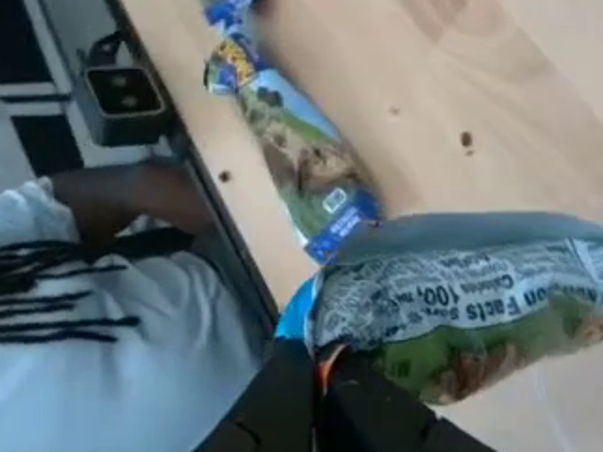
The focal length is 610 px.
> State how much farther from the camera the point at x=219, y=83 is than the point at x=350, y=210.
1.7 inches
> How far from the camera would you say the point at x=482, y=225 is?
4.9 inches
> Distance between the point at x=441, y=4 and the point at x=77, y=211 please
23.6 inches
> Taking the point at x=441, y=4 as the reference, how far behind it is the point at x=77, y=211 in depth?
19.5 inches
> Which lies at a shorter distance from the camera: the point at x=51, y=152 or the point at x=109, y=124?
The point at x=109, y=124
